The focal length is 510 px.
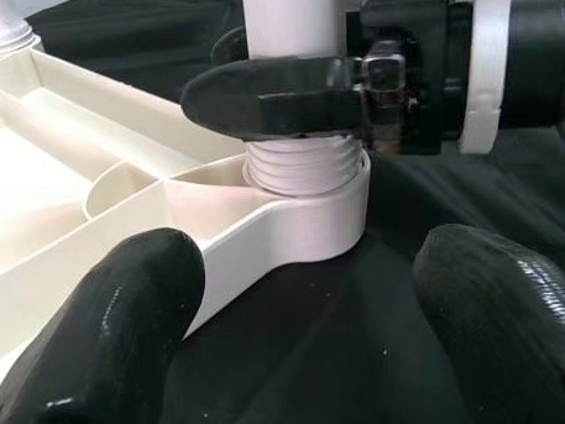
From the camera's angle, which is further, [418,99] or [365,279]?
[365,279]

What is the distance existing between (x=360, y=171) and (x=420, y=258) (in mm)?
115

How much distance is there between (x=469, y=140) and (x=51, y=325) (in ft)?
0.485

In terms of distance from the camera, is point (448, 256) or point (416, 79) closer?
point (448, 256)

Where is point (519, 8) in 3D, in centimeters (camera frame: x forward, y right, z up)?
(15.7, 7.3, 6.3)

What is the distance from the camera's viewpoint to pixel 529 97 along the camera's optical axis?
16.4 cm

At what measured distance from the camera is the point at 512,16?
0.513 feet

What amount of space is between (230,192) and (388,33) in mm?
89

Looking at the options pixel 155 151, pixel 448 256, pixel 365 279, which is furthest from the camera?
pixel 155 151

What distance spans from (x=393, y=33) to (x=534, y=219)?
0.414 feet

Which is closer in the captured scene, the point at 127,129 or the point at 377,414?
the point at 377,414

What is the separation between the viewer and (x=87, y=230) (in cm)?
19.5

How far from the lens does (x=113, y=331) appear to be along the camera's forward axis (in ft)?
0.208

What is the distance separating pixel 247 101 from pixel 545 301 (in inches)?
4.77

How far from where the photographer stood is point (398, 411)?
0.169 metres

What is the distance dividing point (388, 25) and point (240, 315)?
12.2 cm

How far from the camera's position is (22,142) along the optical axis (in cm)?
33.1

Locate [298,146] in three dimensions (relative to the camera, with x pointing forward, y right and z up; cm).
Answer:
(18.9, 0.6, 2.4)

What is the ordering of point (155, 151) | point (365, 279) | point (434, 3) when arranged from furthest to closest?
point (155, 151) > point (365, 279) > point (434, 3)

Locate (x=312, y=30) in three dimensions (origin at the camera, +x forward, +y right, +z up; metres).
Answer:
(0.175, 0.010, 0.063)

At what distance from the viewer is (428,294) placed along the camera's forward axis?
9.6 centimetres

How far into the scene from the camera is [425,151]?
182 millimetres

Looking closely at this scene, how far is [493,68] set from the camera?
0.513 ft
